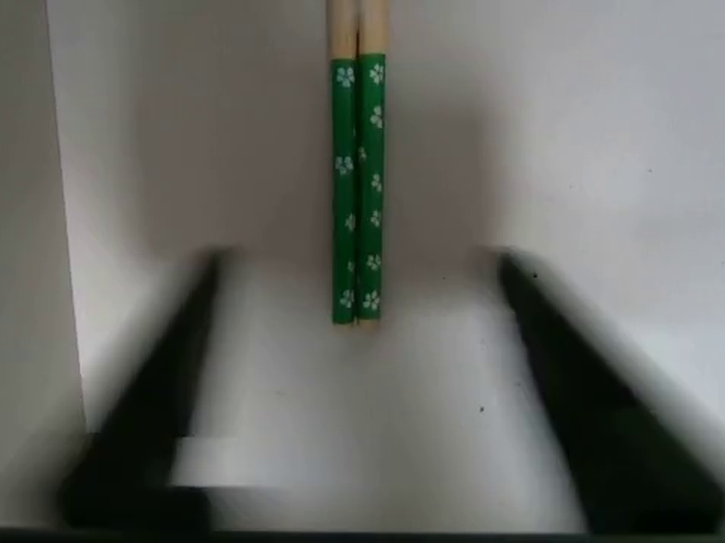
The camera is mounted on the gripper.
In this image, the depth of the spot at (x=561, y=162) is roughly 6.1 inches.
The direct distance between the spot at (x=394, y=400) and the spot at (x=561, y=162) works out to 3.7 inches.
The spot at (x=277, y=207) is at a depth of 6.1 inches.
The spot at (x=327, y=223) and the spot at (x=230, y=469) sit about 3.8 inches from each other.
The camera is separated from the spot at (x=230, y=469) by 6.9 inches.
The range from the camera to the spot at (x=411, y=237) is 6.3 inches.
